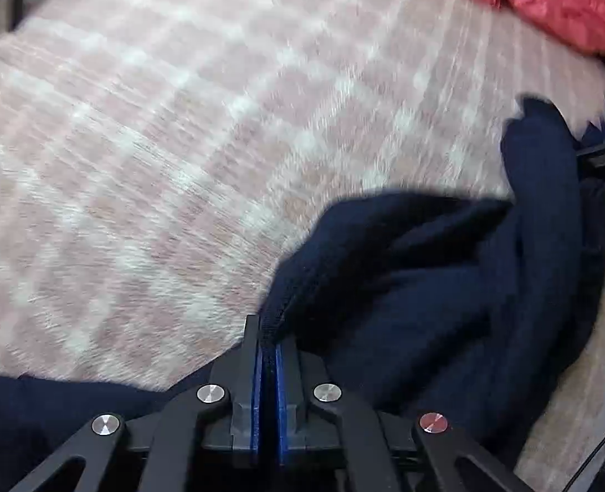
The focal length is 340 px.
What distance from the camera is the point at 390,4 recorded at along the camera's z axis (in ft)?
0.751

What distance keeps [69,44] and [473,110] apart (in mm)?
307

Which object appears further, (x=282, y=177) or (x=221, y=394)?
(x=282, y=177)

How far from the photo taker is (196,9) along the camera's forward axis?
0.645ft

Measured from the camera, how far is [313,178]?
184 mm

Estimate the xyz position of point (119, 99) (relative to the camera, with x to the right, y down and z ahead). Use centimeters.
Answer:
(-11.1, -9.0, 17.4)

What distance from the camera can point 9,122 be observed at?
0.158 meters

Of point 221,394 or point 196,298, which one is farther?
point 196,298

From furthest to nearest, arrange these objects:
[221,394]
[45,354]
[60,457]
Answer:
[45,354]
[221,394]
[60,457]

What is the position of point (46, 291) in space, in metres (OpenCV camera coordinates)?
(-0.138, 0.026, 0.147)

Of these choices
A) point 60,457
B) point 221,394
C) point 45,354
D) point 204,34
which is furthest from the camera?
point 204,34

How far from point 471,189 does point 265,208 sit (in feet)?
0.440

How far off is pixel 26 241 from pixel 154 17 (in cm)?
17.9

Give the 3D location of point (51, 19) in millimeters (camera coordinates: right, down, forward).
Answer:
(-203, -189, 177)

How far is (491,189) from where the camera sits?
0.205 meters

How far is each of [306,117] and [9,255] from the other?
0.647 feet

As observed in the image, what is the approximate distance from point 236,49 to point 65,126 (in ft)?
0.399

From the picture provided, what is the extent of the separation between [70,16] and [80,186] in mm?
165

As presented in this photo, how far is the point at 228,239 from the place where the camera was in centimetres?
17.0

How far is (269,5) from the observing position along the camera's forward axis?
0.207 m

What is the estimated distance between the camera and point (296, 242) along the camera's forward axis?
17.6cm

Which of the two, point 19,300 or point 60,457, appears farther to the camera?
point 19,300

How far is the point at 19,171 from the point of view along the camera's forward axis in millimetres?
154
